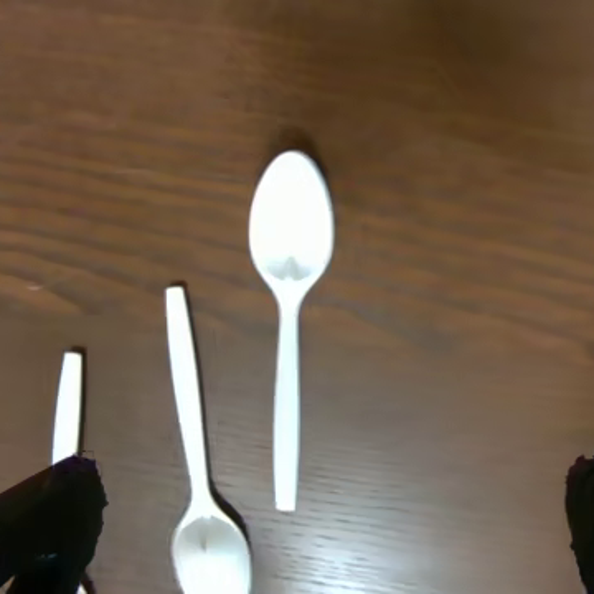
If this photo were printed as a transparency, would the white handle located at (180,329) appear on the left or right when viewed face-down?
right
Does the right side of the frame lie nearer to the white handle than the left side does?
no
